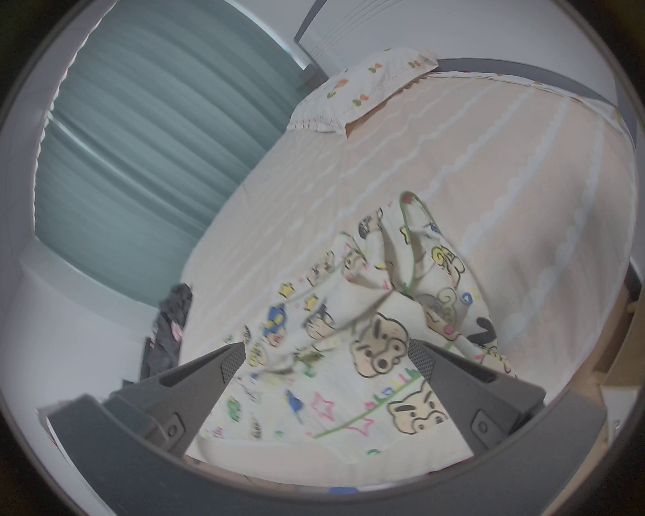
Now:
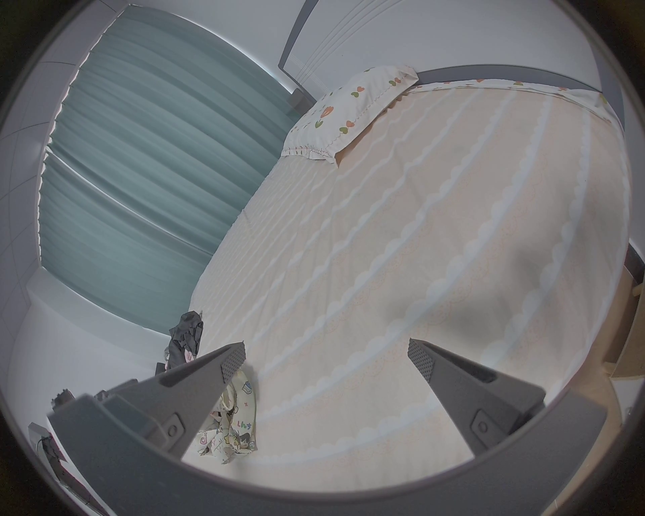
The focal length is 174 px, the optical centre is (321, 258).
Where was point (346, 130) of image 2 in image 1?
[359, 103]
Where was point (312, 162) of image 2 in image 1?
[320, 134]
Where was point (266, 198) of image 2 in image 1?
[268, 170]
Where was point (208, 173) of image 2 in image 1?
[209, 144]
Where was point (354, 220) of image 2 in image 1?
[362, 187]
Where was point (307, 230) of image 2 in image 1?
[310, 197]
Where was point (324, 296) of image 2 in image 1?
[325, 261]
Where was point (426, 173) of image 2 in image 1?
[441, 146]
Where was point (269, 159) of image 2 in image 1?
[273, 133]
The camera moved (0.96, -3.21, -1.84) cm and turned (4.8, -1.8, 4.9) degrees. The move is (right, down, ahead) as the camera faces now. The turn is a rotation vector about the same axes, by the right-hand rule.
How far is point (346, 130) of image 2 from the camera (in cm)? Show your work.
Same point in image 1: (359, 103)
Lens distortion: too large to triangulate
Estimated depth ≈ 38.8 cm
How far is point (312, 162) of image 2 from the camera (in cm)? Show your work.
Same point in image 1: (320, 134)
Lens distortion: too large to triangulate
Estimated depth ≈ 56.0 cm
